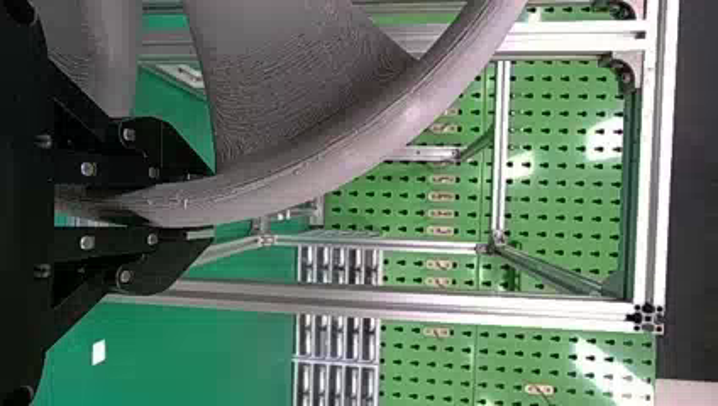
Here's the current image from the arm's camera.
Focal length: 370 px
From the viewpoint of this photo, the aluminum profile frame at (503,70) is 616 mm away.
